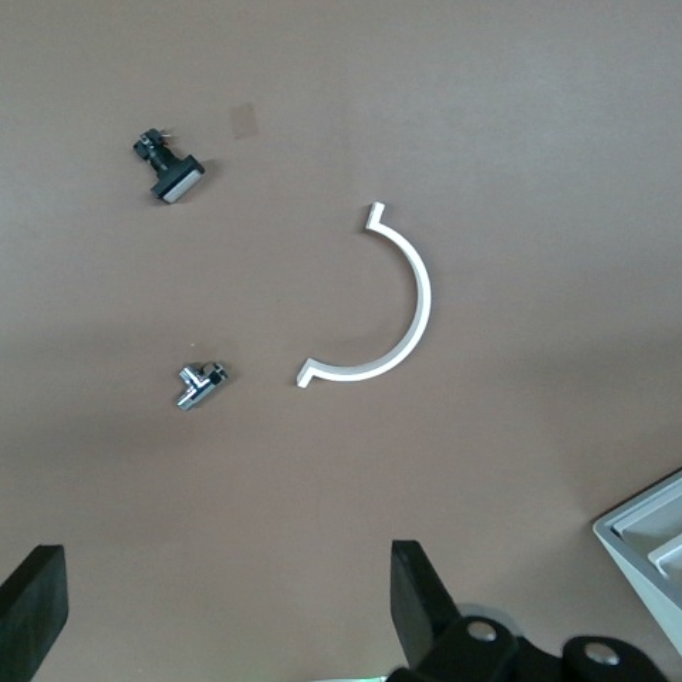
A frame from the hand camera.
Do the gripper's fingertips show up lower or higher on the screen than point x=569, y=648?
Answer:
higher
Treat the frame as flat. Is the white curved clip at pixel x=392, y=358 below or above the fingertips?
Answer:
above
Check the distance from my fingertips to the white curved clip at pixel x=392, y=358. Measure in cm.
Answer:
41.5 cm
